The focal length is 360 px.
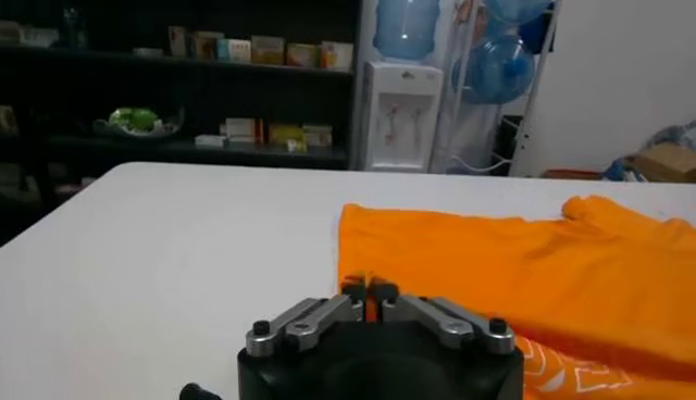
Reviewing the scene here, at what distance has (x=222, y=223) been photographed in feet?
1.40

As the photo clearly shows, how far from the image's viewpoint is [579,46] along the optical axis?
182.3 centimetres

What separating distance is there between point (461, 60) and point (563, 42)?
672 mm

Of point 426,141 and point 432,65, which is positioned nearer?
point 426,141

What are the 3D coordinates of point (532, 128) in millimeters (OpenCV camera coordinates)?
(1017, -418, 1997)

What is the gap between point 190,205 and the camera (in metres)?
0.46

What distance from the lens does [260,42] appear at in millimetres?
1617

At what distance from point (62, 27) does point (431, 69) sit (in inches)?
64.57

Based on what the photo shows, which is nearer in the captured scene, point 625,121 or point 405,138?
point 405,138

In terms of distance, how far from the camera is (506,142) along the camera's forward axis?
1853mm

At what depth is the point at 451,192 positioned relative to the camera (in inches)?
21.90

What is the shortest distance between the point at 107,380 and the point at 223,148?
1.53 metres

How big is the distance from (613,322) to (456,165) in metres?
1.63

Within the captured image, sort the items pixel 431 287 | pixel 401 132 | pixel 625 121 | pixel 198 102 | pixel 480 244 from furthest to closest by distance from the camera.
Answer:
1. pixel 625 121
2. pixel 198 102
3. pixel 401 132
4. pixel 480 244
5. pixel 431 287

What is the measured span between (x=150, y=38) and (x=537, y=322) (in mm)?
1972

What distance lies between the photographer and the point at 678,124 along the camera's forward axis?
6.660 ft

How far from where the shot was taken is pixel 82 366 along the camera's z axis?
0.797 ft

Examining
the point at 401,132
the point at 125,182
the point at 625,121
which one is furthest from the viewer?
the point at 625,121

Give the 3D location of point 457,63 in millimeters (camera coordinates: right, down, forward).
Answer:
(502, -661, 1685)

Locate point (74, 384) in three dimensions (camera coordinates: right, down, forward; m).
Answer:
(-0.181, 0.118, 0.231)

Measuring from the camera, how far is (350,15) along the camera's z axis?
170.1 cm

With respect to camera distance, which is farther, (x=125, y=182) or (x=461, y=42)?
(x=461, y=42)

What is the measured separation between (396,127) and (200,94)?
1.00 meters
